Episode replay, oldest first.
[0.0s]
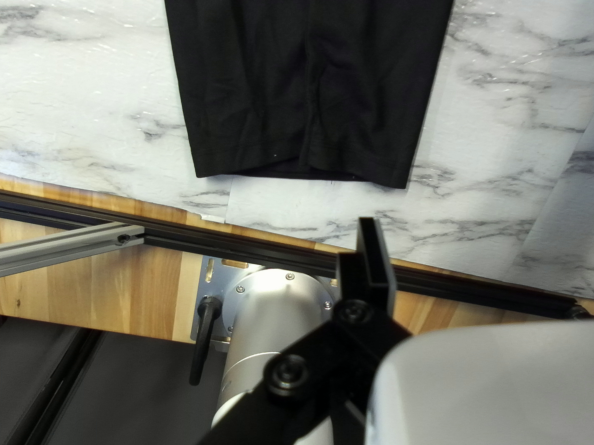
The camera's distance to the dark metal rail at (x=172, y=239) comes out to seventeen inches.
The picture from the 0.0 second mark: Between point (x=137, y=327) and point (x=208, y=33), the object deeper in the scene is point (x=137, y=327).
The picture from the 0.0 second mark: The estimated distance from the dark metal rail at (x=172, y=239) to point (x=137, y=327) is six inches.
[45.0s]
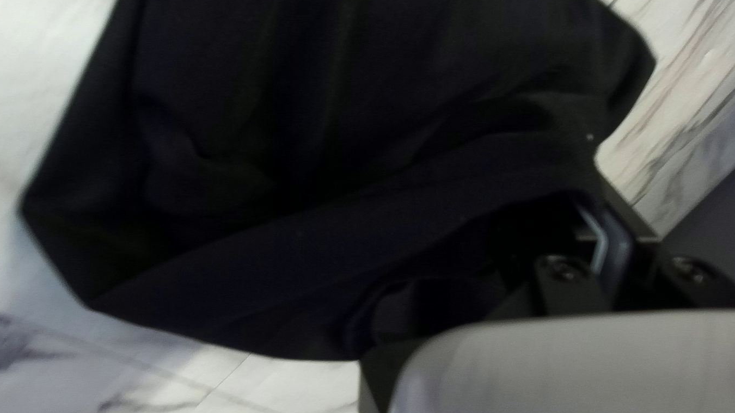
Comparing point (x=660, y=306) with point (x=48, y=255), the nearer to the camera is point (x=660, y=306).
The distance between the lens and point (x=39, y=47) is seven inches.
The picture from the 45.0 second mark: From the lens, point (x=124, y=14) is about eight inches away.
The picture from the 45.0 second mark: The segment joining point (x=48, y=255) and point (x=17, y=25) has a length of four inches.
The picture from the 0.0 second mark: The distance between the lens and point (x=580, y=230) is seventeen inches.
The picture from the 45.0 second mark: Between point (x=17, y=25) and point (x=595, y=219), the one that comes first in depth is point (x=595, y=219).
